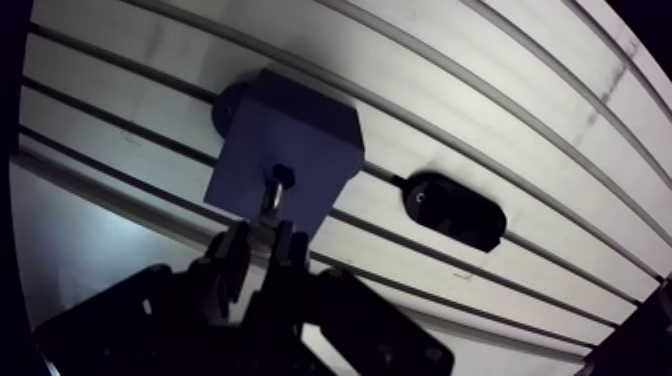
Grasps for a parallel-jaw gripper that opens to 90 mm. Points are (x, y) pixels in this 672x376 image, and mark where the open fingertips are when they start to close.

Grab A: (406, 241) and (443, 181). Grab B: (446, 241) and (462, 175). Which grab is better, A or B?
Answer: B

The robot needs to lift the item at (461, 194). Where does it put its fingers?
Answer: [[450, 244], [476, 178]]

